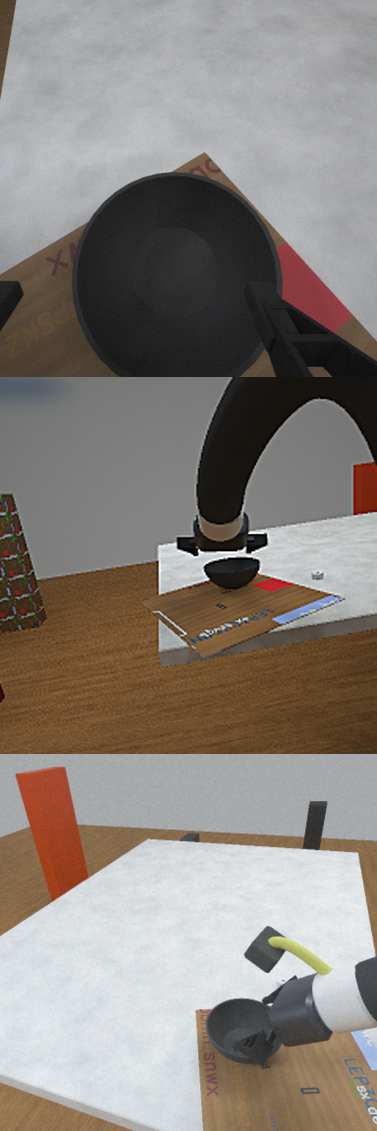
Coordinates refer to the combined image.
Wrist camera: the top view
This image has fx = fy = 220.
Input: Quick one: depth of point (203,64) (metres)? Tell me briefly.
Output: It's about 0.273 m away.
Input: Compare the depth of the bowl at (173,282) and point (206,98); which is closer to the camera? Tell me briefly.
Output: The bowl at (173,282) is closer to the camera.
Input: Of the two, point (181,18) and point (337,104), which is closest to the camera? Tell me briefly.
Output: Point (337,104) is closer.
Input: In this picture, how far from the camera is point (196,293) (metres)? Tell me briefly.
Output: That's 0.158 m.
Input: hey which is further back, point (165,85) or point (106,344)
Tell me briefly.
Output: Farther: point (165,85)
